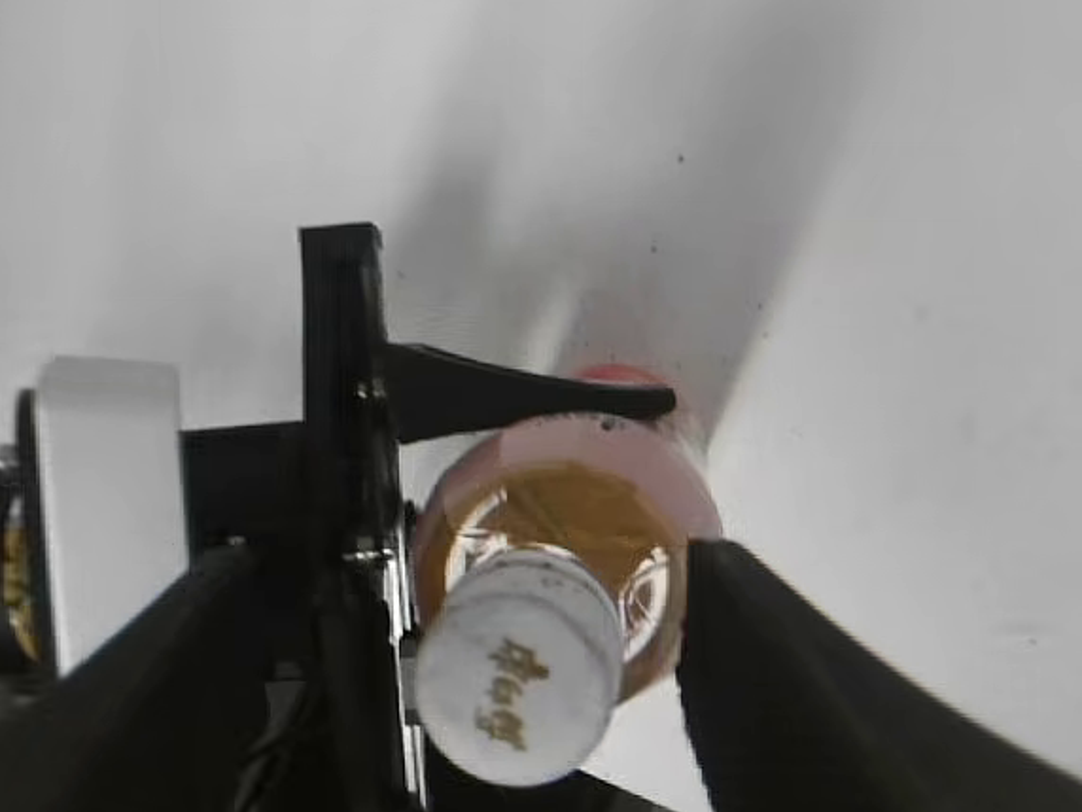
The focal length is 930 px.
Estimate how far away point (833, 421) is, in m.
0.32
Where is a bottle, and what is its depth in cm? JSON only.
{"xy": [583, 616], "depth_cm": 12.1}
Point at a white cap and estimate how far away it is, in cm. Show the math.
Position in the image: (521, 657)
Edge pixels: (470, 773), (575, 563)
Apparent size = √((575 - 470)² + (773 - 563)²) = 235 px
Real size ≈ 3.1 cm
Depth = focal length · real size / apparent size = 930 · 3.1 / 235 = 12.3 cm
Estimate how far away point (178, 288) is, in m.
0.37
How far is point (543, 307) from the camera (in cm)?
33.8
